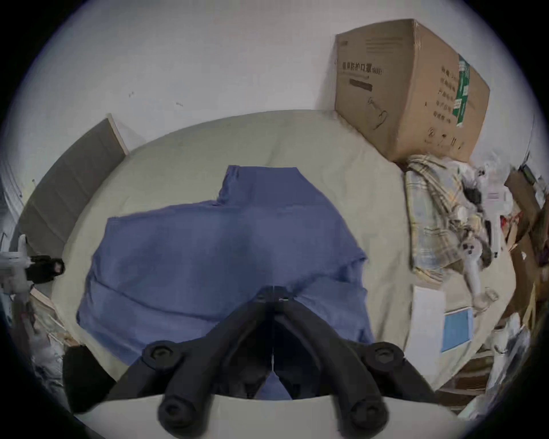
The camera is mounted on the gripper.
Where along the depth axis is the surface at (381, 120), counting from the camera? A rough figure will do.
Approx. 411 mm.
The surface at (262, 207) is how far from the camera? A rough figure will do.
Approx. 303 mm.
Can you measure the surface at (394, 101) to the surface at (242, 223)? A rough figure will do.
Approx. 560 mm.
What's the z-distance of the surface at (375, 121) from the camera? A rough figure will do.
Approx. 446 mm.
